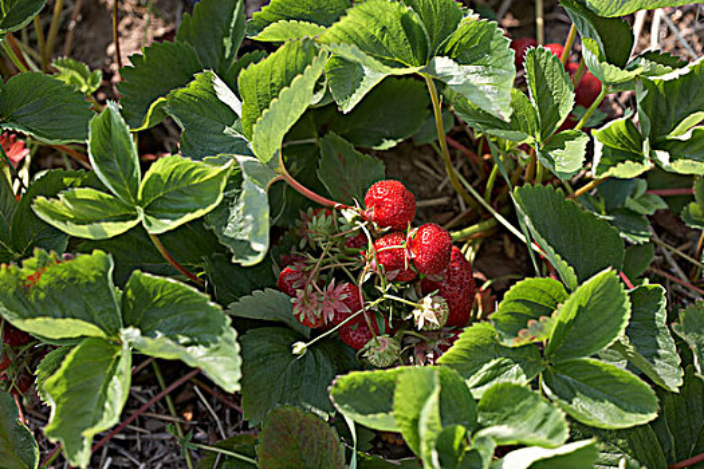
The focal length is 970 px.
**teleop here, will the cluster of strawberries at <393, 267> fit between the pads at 5 cm open?
A) No
B) Yes**
A) No

**Ignore everything else; how wide is the leaf stem at <444, 141>, in centimeters?**
0.3 cm.

**I need the width of the ripe red strawberry at <455, 288>.
A) 4.0 cm
B) 2.6 cm**
B) 2.6 cm

**What is the real-world size of the ripe red strawberry at <455, 288> at its longest?
A) 2.7 cm
B) 3.9 cm**
B) 3.9 cm

**Looking at this photo, what's the depth of the cluster of strawberries at <393, 267>?
A) 45.8 cm
B) 76.8 cm
C) 128.6 cm
D) 27.3 cm**
A) 45.8 cm

**Could you check which is nearer to the camera, the leaf stem at <444, 141> or the green leaf at <180, 327>?
A) the green leaf
B) the leaf stem**
A) the green leaf

